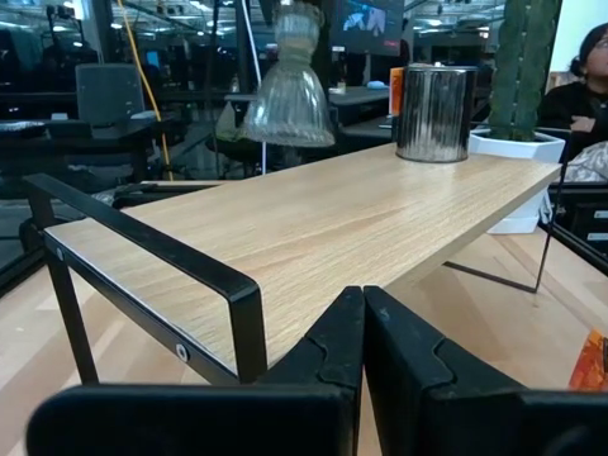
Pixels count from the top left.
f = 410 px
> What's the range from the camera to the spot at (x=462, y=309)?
42.4 cm
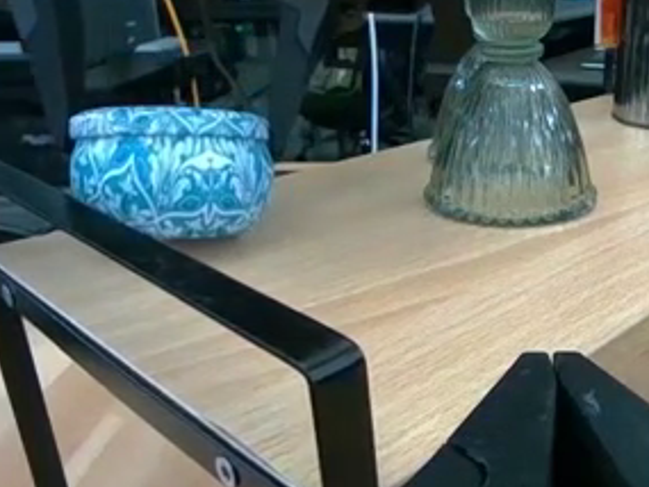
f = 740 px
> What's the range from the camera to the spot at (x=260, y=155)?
24.4 cm
